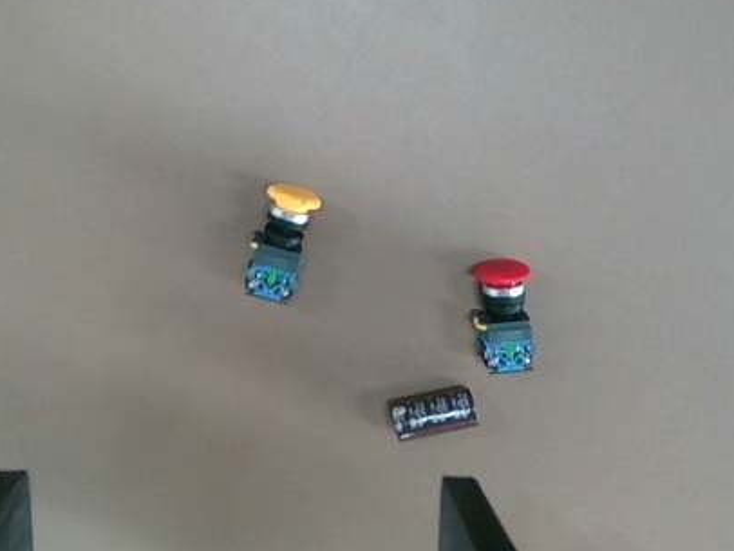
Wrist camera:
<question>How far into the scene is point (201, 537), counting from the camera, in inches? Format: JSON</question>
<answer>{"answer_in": 22.7}</answer>
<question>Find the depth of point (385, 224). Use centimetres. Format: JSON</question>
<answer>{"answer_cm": 51.6}</answer>
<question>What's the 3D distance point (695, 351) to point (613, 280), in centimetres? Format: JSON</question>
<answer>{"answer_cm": 8.6}</answer>
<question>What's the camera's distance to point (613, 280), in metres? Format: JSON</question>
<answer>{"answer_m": 0.539}</answer>
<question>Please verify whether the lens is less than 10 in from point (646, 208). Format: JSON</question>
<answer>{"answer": false}</answer>
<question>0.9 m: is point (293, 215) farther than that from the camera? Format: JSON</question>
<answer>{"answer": false}</answer>
